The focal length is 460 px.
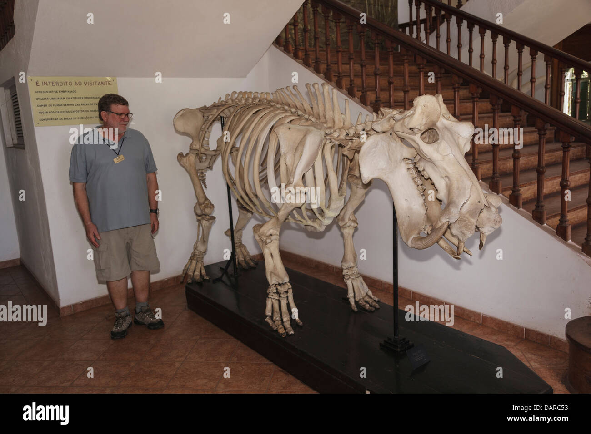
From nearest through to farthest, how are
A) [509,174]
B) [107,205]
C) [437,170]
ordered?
1. [437,170]
2. [107,205]
3. [509,174]

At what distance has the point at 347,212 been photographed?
398 centimetres

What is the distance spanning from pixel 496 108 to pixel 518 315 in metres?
1.87

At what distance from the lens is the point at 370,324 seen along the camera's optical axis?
147 inches

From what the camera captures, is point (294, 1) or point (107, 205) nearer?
point (107, 205)

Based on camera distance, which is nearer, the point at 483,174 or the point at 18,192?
the point at 483,174

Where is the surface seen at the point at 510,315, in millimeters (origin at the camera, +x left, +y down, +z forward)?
(-1977, 908, 4234)

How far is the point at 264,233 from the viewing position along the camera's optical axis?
146 inches

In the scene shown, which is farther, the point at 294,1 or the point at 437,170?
the point at 294,1

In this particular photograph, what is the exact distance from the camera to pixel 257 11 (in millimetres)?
5105

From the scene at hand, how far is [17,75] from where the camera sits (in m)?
4.83

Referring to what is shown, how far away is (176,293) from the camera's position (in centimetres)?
565

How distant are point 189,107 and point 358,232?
2.61 meters

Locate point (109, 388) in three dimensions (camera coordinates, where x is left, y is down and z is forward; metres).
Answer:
(1.48, 1.36, 3.66)

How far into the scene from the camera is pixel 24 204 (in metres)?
5.93

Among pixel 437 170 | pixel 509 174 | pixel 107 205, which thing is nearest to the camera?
pixel 437 170

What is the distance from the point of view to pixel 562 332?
12.8ft

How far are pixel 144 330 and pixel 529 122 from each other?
230 inches

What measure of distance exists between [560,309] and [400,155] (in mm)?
2308

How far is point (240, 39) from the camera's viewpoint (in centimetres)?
545

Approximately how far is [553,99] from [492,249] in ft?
19.0

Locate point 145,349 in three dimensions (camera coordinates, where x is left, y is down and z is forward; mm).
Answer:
(1393, 1228, 4273)

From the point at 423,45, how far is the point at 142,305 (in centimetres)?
383
